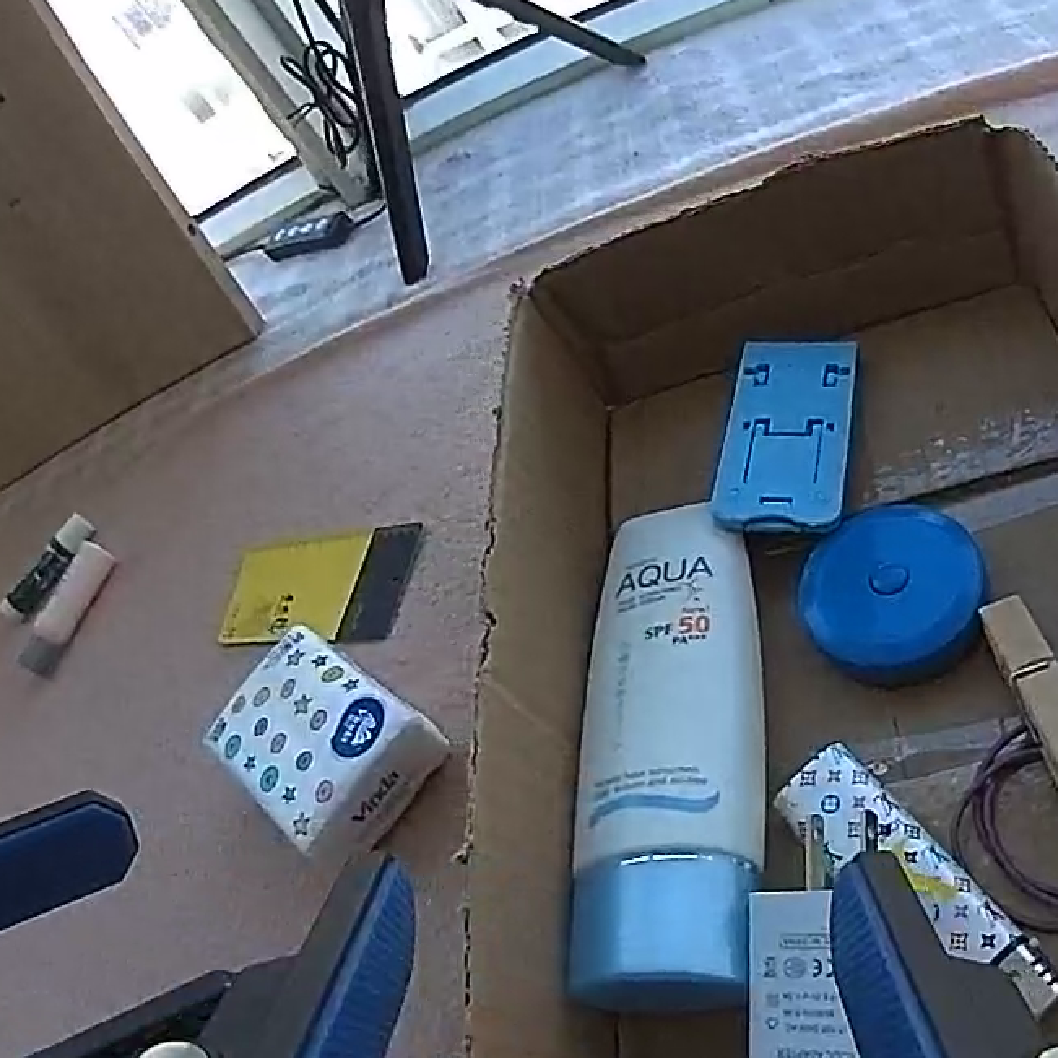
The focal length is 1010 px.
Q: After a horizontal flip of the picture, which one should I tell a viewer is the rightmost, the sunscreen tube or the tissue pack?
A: the tissue pack
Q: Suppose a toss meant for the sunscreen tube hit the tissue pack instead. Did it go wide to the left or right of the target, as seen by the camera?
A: left
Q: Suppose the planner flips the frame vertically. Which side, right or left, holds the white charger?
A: right
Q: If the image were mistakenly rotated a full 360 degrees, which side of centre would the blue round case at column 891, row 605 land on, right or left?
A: right
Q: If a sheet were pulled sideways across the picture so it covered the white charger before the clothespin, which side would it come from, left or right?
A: left
